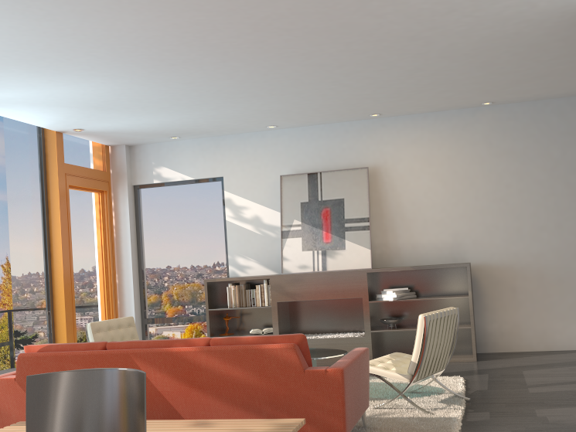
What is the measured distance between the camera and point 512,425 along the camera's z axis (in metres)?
4.97

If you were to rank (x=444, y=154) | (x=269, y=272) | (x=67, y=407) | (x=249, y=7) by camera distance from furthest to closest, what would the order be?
1. (x=269, y=272)
2. (x=444, y=154)
3. (x=249, y=7)
4. (x=67, y=407)

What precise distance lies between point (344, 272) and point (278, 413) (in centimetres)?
419

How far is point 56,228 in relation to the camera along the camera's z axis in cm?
872

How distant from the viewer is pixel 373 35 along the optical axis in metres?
5.70

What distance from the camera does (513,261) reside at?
28.0ft

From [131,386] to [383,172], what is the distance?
6.93m

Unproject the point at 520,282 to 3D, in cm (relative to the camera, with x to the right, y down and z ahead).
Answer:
(294, 84, 851)

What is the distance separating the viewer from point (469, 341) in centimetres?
850

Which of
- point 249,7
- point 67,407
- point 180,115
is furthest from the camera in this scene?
point 180,115

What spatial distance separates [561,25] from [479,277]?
380 centimetres

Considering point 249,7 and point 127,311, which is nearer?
point 249,7

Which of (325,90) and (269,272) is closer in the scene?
(325,90)

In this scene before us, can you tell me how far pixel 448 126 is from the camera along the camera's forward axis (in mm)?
8850

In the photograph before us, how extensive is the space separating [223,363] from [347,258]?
14.9 feet

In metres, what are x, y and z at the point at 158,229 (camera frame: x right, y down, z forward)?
(-1.86, 0.19, 10.00)

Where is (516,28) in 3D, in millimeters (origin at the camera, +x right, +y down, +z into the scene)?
(1909, -1572, 5711)

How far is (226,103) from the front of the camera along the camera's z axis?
25.6 ft

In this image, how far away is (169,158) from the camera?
9918mm

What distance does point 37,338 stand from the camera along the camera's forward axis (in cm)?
837

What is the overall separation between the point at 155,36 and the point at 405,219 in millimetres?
4563

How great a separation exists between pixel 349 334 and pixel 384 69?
3334 mm

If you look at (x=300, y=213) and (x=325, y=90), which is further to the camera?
(x=300, y=213)
